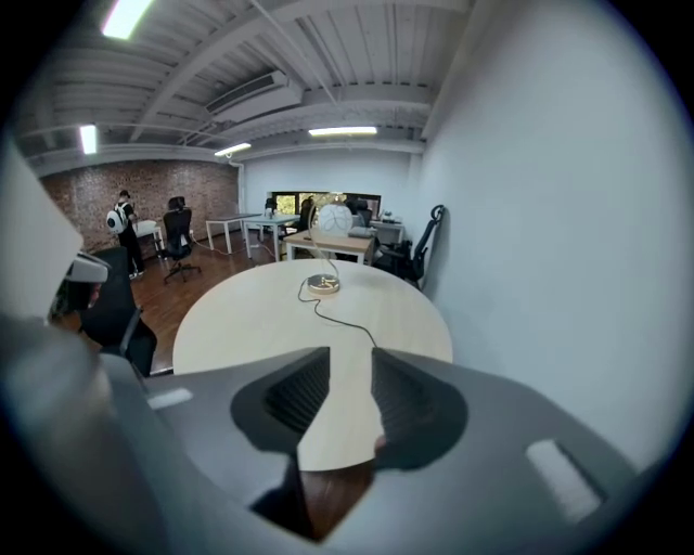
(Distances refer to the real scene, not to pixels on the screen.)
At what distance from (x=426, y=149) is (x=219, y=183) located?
5687mm

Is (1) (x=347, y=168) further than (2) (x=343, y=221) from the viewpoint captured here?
Yes

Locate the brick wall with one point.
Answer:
(89, 193)

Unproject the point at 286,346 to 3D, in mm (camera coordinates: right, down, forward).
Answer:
(-170, 200, 412)

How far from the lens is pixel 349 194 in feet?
12.613

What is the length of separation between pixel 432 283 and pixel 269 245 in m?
3.676

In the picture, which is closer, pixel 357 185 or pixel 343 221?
pixel 343 221

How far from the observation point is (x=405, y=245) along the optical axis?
167.2 centimetres

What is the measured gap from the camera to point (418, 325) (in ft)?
1.715

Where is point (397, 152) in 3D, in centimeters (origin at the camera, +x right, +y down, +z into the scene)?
(110.6, -275.9, 315.5)

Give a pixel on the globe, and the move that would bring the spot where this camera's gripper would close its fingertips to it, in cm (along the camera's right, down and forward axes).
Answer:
[333, 218], offset (-4.5, -24.0, 43.4)

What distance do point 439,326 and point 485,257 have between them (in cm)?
56.3

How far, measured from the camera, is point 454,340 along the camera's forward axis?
35.97 inches

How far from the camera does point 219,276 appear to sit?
2.268 metres

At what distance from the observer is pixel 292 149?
331.0 centimetres

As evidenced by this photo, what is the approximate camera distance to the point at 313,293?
675 mm

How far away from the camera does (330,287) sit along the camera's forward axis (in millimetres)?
683

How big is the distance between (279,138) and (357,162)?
6.982 ft
